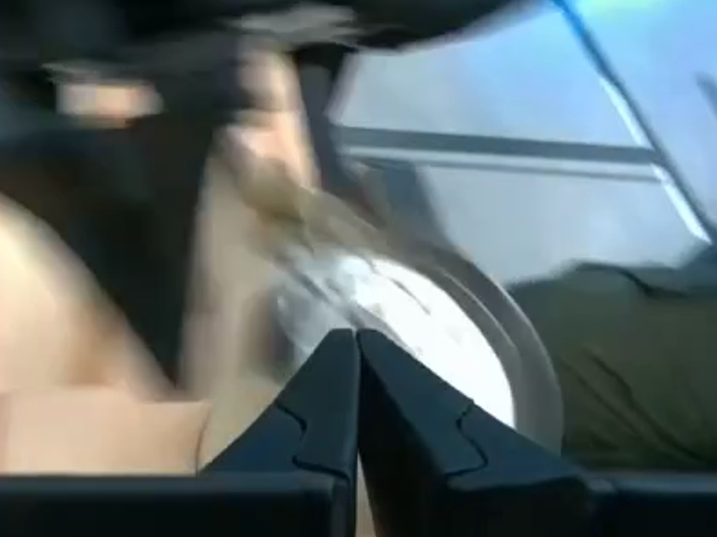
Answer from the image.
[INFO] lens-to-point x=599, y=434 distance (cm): 58.0
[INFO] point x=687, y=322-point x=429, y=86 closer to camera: point x=687, y=322
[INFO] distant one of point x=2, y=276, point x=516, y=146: point x=516, y=146
